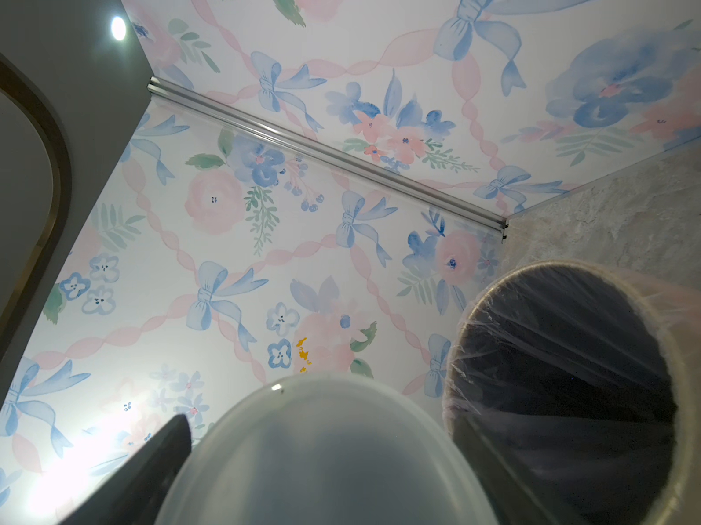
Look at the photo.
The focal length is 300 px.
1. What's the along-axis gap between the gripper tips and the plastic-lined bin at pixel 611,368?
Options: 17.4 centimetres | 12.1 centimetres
17.4 centimetres
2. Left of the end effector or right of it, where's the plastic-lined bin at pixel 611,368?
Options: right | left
right
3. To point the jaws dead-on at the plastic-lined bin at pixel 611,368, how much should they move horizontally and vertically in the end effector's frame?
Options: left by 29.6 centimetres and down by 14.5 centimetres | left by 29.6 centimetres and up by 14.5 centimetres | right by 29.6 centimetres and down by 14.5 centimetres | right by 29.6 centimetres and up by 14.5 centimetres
right by 29.6 centimetres and down by 14.5 centimetres
